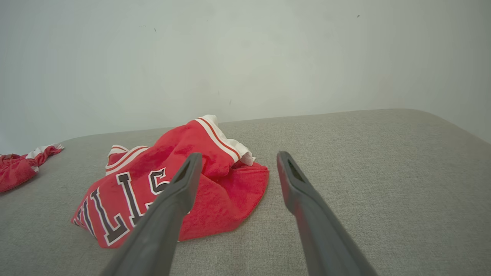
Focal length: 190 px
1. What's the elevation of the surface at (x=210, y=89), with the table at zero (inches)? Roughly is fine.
1
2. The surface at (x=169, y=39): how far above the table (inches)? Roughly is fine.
7
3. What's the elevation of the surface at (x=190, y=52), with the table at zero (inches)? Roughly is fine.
6
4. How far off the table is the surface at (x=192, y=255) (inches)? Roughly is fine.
0
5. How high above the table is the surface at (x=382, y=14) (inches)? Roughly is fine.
7
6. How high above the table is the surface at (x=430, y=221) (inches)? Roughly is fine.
0
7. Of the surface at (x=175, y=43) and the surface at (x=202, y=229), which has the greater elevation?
surface at (x=175, y=43)
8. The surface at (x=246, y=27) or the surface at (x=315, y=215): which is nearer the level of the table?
surface at (x=315, y=215)
